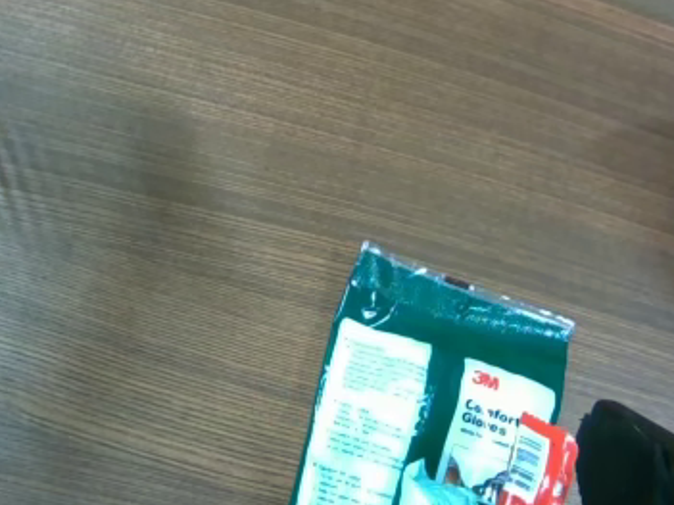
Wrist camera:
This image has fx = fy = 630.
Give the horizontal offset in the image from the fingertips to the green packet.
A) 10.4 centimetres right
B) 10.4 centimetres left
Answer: A)
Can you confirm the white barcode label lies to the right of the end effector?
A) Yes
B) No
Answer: A)
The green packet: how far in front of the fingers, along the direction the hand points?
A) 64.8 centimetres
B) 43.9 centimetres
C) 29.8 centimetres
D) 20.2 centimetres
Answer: D)
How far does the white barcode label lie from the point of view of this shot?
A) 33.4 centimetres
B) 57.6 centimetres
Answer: A)
